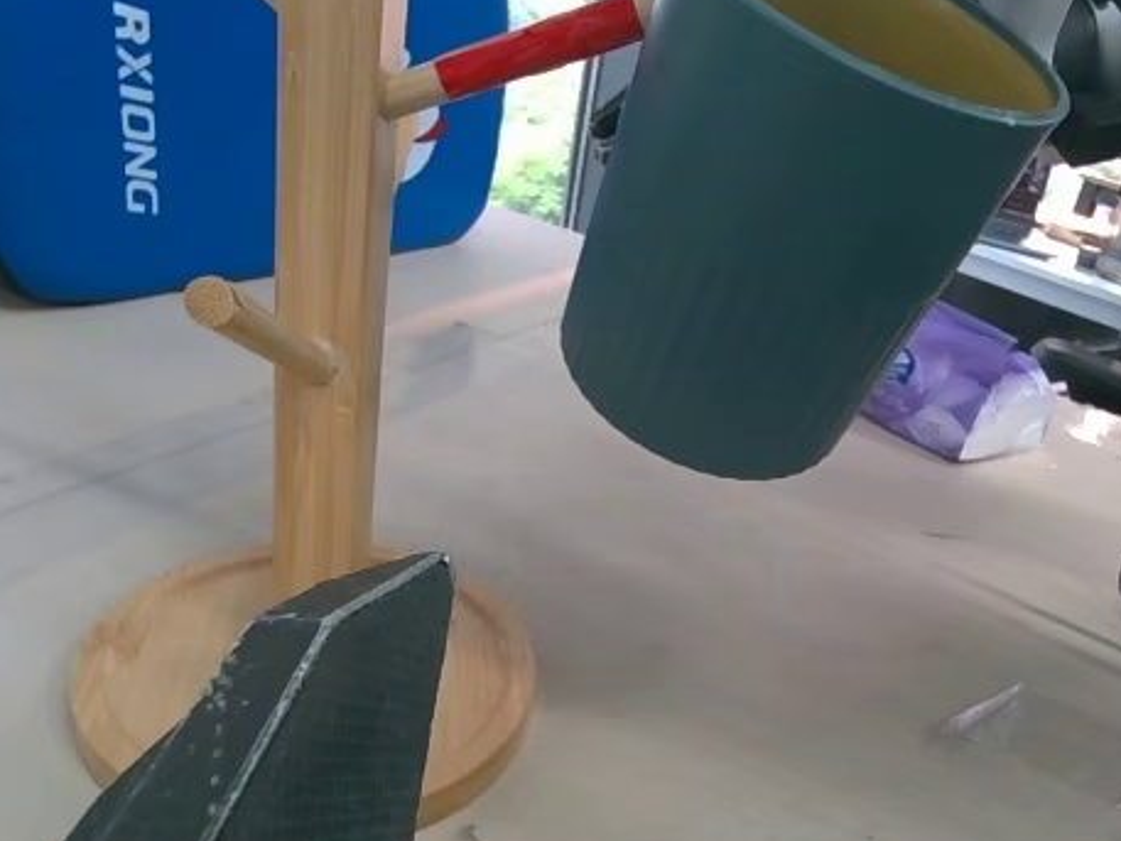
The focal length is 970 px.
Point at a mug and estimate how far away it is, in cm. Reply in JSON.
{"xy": [832, 118], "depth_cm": 17.6}
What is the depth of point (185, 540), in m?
0.304
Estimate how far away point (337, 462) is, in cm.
22.3
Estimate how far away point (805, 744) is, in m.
0.292
